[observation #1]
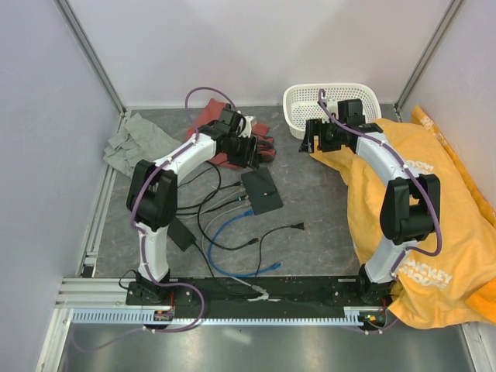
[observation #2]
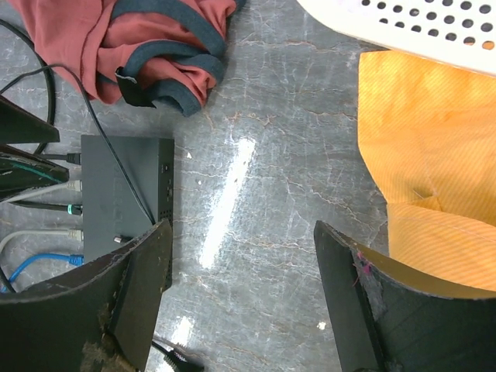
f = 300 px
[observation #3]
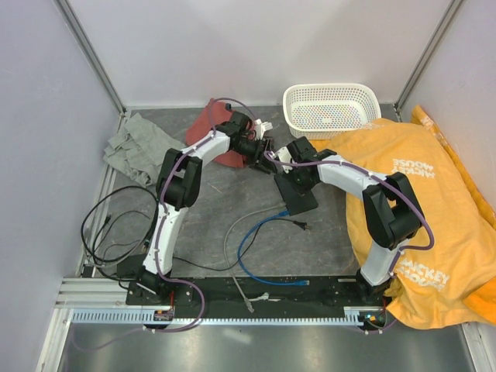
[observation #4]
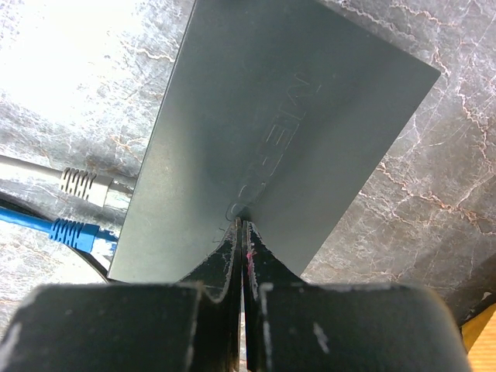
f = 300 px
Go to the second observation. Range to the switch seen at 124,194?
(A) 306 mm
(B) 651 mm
A

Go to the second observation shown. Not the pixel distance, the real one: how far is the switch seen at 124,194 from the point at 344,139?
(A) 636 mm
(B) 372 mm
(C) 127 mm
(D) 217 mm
D

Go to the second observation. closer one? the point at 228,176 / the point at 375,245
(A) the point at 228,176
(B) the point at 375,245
B

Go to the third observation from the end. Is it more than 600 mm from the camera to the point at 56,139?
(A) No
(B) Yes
A

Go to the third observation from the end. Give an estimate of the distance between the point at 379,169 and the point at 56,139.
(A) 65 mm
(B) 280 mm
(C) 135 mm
B

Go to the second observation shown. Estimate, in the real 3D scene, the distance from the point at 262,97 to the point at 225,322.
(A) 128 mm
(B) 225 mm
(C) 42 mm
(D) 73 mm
B

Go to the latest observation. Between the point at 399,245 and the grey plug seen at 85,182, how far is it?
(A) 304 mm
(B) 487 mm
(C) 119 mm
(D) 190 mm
D

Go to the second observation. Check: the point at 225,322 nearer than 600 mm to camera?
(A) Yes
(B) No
A

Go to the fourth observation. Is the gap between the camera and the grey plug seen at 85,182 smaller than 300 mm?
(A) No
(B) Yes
B

